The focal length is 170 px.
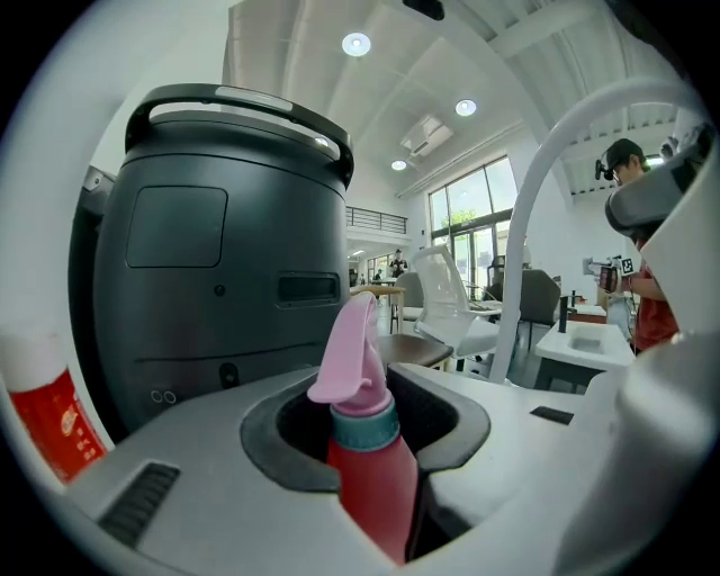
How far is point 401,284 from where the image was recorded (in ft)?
4.32

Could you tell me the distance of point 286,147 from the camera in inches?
9.97

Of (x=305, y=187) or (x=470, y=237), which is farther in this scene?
(x=470, y=237)

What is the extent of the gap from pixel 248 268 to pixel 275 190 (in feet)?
0.46

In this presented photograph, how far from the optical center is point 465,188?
4.58 metres

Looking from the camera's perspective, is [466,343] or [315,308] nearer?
[315,308]

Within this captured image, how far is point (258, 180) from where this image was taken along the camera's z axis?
9.10 inches

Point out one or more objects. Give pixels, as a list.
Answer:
- spray bottle (372, 478)

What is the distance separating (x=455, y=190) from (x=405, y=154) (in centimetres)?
209.2

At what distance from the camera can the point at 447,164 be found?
13.966 ft

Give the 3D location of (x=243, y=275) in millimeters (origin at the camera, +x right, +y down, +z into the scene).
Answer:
(-176, -18, 225)

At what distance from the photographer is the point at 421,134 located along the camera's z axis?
145.40 inches

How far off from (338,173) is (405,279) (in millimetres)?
1016

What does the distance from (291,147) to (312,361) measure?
0.41 metres

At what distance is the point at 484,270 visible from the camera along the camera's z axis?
14.298 ft

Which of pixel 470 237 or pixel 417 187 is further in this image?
pixel 417 187

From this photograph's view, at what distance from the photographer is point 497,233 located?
3946 millimetres

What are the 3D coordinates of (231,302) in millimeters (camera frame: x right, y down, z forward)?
(-190, 22, 214)
